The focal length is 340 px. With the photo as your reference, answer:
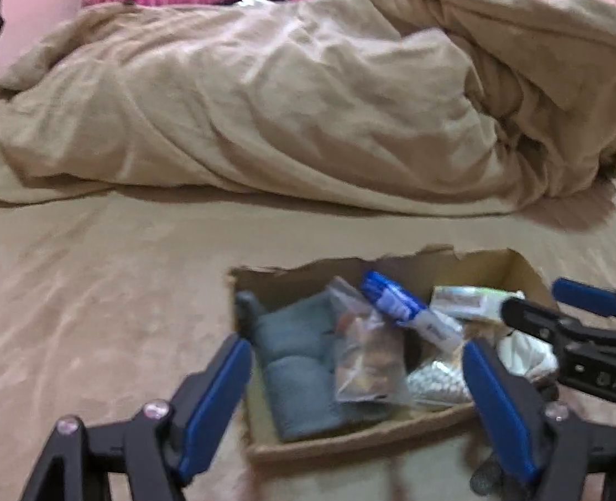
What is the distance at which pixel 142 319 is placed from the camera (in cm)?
27.7

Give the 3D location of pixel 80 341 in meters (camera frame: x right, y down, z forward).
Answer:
(-0.210, 0.080, 0.250)

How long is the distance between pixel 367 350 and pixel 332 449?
63 mm

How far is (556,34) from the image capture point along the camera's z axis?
0.260 meters

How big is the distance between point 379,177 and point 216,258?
0.204 m

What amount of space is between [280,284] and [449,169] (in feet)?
0.886

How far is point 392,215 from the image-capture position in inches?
16.17

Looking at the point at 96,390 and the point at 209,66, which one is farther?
the point at 209,66

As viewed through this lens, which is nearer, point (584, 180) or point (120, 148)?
point (120, 148)

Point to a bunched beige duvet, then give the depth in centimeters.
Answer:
(329, 102), 35.4 centimeters

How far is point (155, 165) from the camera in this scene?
0.374 meters

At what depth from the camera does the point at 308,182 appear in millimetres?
380

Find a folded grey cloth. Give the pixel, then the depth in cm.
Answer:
(296,368), 20.5 cm

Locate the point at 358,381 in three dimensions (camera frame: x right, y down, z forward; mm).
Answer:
(27, 75, 182)

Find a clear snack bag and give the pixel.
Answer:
[367,357]

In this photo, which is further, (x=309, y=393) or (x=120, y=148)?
(x=120, y=148)

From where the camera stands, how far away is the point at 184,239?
14.01 inches

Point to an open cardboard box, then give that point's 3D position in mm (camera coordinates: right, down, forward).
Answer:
[356,442], at (24, 107, 166)

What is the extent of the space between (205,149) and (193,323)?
200 millimetres

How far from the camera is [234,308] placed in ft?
0.702

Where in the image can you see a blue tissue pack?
(391,298)

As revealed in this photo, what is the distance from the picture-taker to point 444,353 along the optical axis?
0.714ft
